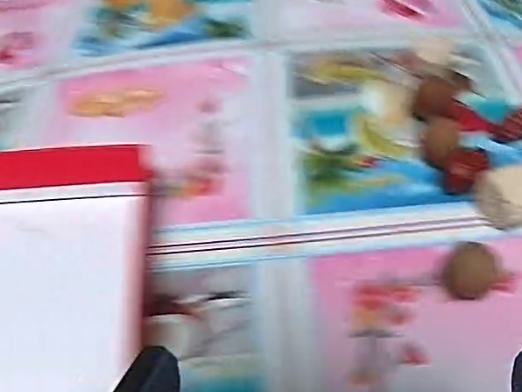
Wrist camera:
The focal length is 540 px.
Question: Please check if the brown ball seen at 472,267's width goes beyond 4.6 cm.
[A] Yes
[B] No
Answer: [B]

